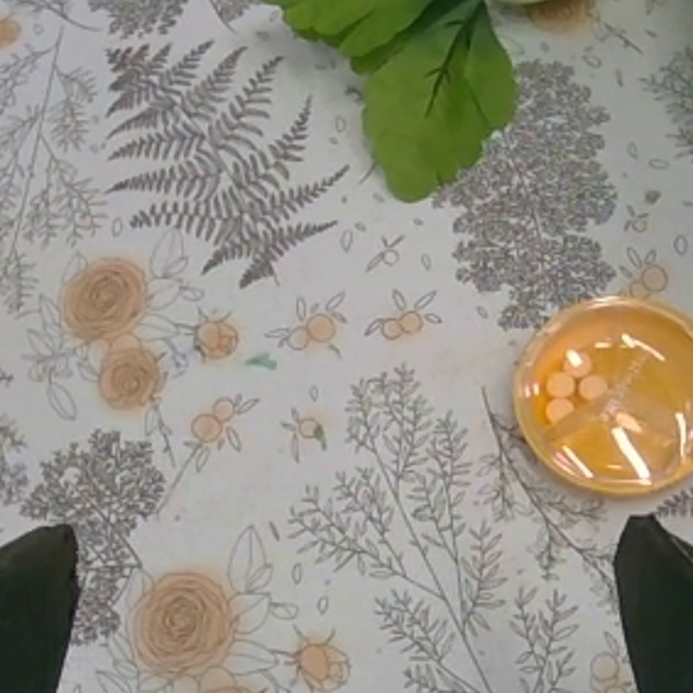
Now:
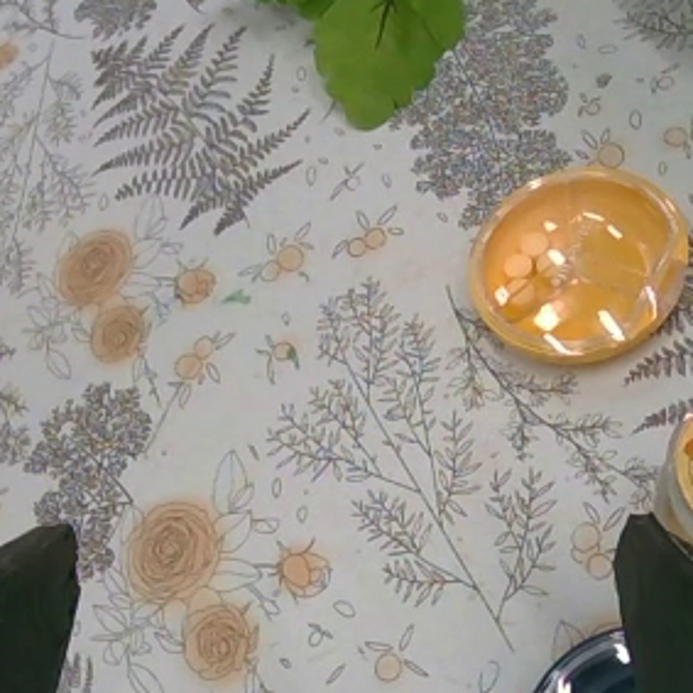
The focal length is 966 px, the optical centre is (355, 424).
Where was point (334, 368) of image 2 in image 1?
[362, 455]
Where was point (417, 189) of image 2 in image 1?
[457, 277]
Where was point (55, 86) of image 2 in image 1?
[63, 81]
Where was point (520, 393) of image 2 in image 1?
[549, 511]
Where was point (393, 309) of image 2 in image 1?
[426, 402]
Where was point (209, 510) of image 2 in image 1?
[224, 586]
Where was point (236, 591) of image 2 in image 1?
[250, 675]
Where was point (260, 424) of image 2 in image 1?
[283, 503]
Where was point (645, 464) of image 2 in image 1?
hidden
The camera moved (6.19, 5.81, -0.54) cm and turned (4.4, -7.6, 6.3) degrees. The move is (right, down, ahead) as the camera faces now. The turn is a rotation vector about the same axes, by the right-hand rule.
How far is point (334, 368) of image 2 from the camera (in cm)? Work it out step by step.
In image 1: (362, 455)
Lens distortion: small
Without the rotation = (362, 455) rotated by (-4.4, 7.6, -6.3) degrees = (499, 522)
Disparity in x = 499 - 334 = 165 px
Pixels from centre = 499 - 355 = 144 px
Depth = (focal length × move right - pixels from centre × move ahead) / disparity = (966 × 6.19 - 144 × (-0.54)) / 165 = (5979.54 - (-77.76)) / 165 = 6057.3 / 165 = 36.7 cm
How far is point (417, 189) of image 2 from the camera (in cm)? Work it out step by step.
In image 1: (457, 277)
Lens distortion: small
Without the rotation = (457, 277) rotated by (-4.4, 7.6, -6.3) degrees = (574, 332)
Disparity in x = 574 - 417 = 157 px
Pixels from centre = 574 - 355 = 219 px
Depth = (focal length × move right - pixels from centre × move ahead) / disparity = (966 × 6.19 - 219 × (-0.54)) / 157 = (5979.54 - (-118.26)) / 157 = 6097.8 / 157 = 38.8 cm
